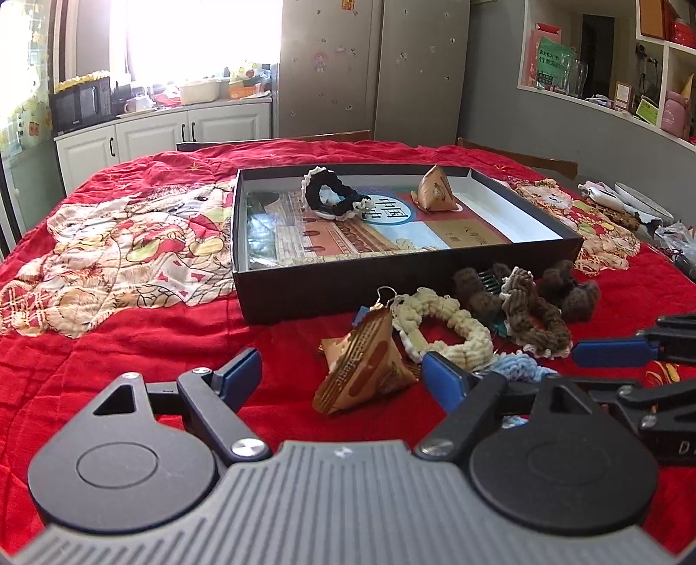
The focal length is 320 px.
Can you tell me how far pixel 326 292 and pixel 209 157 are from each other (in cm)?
46.2

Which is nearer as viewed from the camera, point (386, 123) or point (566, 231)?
point (566, 231)

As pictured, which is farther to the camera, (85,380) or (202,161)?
(202,161)

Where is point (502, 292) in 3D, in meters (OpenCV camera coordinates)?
(0.108, 0.011, 0.204)

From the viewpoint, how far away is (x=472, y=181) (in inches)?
16.84

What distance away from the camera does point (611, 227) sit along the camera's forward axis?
400 millimetres

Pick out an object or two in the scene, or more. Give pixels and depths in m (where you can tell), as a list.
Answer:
- black scrunchie (331, 196)
- brown pyramid packet (366, 365): 0.146 m

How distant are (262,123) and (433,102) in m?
0.900

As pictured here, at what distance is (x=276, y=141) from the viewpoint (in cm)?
58.8

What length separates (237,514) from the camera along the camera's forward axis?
0.040 metres

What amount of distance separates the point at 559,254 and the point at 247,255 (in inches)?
11.07

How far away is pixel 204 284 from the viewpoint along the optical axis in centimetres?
23.5

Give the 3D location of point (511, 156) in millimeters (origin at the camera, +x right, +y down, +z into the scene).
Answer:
(507, -365, 846)

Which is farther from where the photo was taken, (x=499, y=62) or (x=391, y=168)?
(x=499, y=62)

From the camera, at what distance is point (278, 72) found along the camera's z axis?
1.159 metres

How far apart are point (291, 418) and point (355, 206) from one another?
8.52 inches

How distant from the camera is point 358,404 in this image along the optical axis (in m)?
0.159

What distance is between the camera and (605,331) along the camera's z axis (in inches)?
8.17
